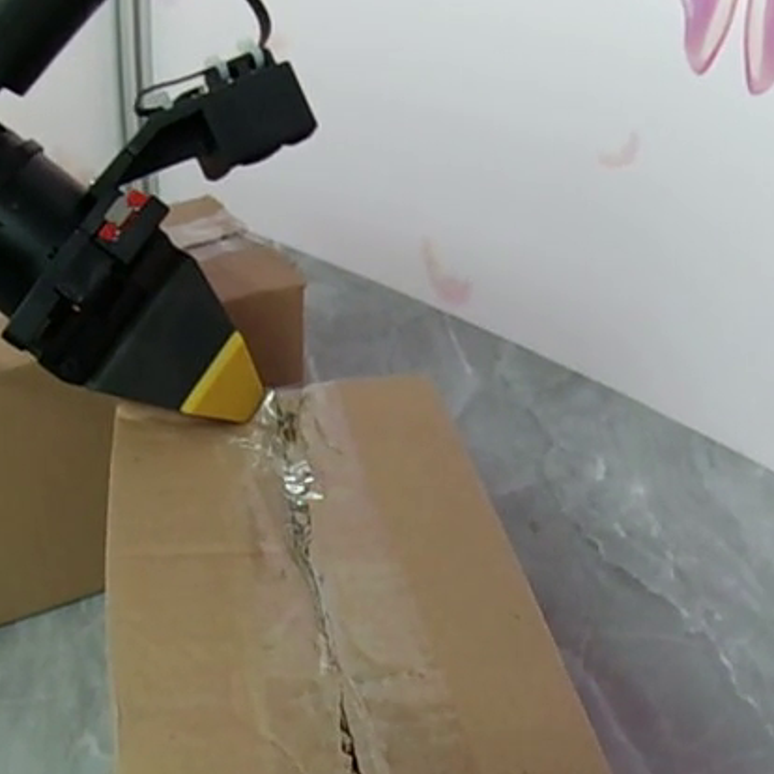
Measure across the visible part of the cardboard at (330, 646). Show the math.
Actual size ≈ 12.3 cm
Endpoints: (111, 658), (548, 635)
Size in pixels = √((548 - 111)² + (658 - 635)²) = 438 px
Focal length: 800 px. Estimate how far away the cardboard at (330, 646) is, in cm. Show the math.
Distance = focal length · actual size / size in pixels = 800 · 12.3 / 438 = 22.5 cm
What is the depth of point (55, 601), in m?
0.413
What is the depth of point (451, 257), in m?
0.645
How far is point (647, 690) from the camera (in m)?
0.410
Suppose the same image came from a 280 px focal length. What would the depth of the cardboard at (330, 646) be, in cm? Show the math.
Distance = focal length · actual size / size in pixels = 280 · 12.3 / 438 = 7.9 cm
